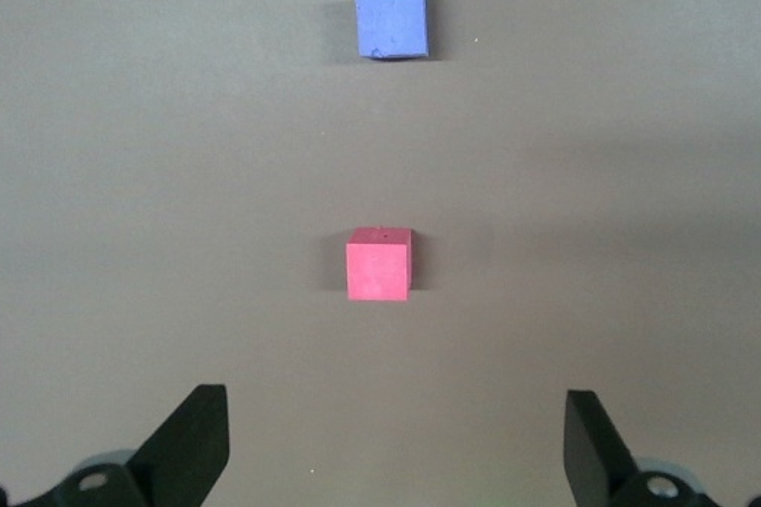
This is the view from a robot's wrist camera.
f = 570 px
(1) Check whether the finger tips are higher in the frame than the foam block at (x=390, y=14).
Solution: no
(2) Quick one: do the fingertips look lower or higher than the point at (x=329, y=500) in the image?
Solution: higher
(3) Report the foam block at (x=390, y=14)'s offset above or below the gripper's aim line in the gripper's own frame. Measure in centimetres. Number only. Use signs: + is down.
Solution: -20.2
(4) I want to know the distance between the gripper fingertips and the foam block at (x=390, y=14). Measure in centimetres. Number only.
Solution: 41.9
